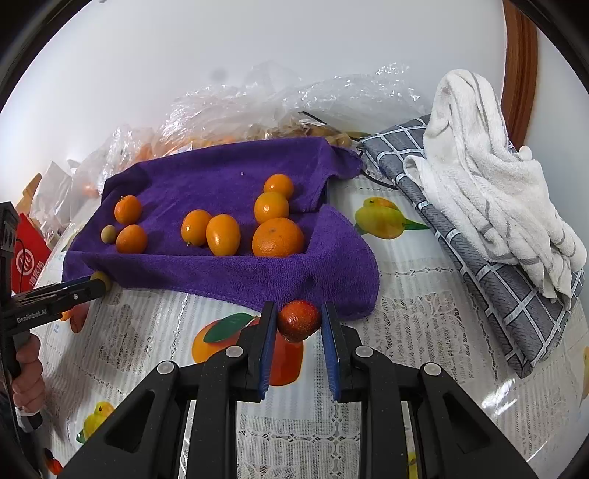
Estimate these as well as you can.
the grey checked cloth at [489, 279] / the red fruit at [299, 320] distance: 14.7 cm.
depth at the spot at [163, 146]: 30.9 cm.
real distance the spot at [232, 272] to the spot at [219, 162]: 21.7 cm.
